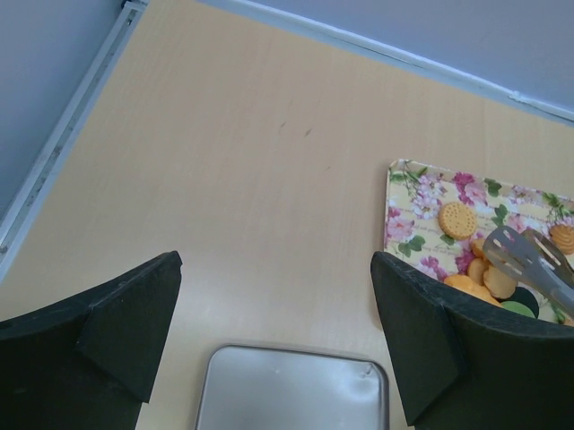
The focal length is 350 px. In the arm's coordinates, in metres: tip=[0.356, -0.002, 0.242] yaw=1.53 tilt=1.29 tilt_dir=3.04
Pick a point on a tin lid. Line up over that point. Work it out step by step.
Tin lid: at (291, 390)
Where the gripper would land: (241, 321)
Gap right in the picture ~ 0.052 m
Gap up in the picture ~ -0.065 m
Picture right, in the arm's axes = (cos(yaw), sin(yaw)) = (cos(1.53), sin(1.53)) = (0.041, 0.999)
Picture up, in the arm's axes = (-sin(yaw), cos(yaw)) = (-0.999, 0.041)
Move = gap right * picture right + gap up * picture up = 0.052 * (0.041, 0.999) + (-0.065) * (-0.999, 0.041) = (0.067, 0.049) m
Target = tip + move = (0.356, -0.002) + (0.067, 0.049) = (0.423, 0.047) m
Distance to move = sqrt(0.067**2 + 0.049**2) = 0.083 m
Lined up already (within 0.02 m)? 0.083 >= 0.02, so no
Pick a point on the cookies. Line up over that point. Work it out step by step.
Cookies: at (457, 219)
Where the gripper would land: (241, 321)
Gap right in the picture ~ 0.257 m
Gap up in the picture ~ 0.122 m
Picture right, in the arm's axes = (cos(yaw), sin(yaw)) = (cos(1.53), sin(1.53)) = (0.041, 0.999)
Picture up, in the arm's axes = (-sin(yaw), cos(yaw)) = (-0.999, 0.041)
Move = gap right * picture right + gap up * picture up = 0.257 * (0.041, 0.999) + 0.122 * (-0.999, 0.041) = (-0.111, 0.262) m
Target = tip + move = (0.356, -0.002) + (-0.111, 0.262) = (0.245, 0.260) m
Distance to move = sqrt((-0.111)**2 + 0.262**2) = 0.285 m
Lined up already (within 0.02 m)? 0.285 >= 0.02, so no
